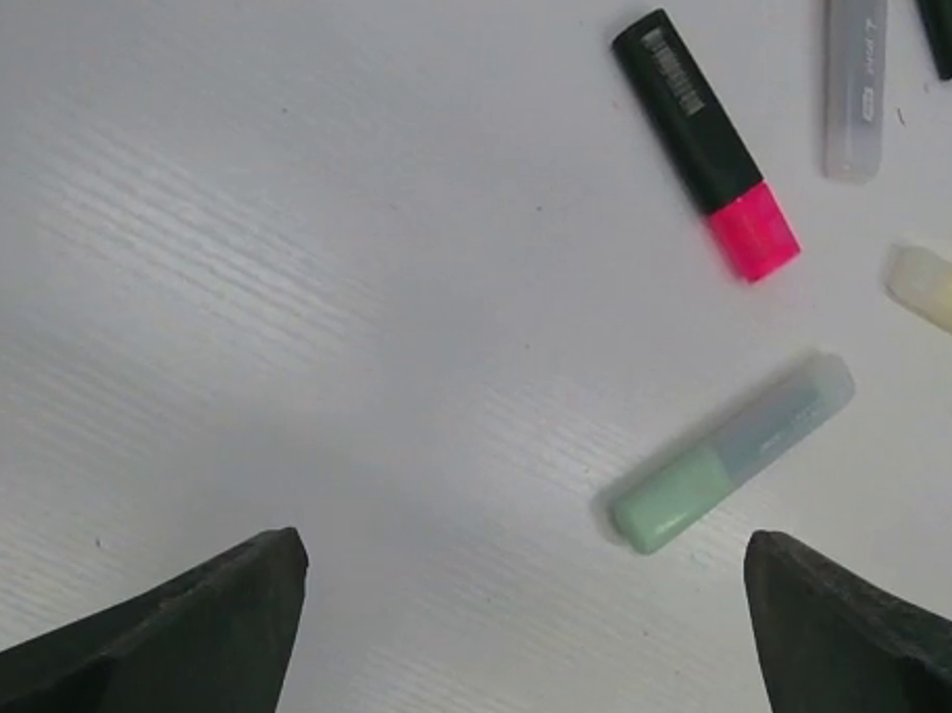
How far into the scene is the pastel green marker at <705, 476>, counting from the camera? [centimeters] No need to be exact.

33 cm

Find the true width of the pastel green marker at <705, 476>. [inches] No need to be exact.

1 in

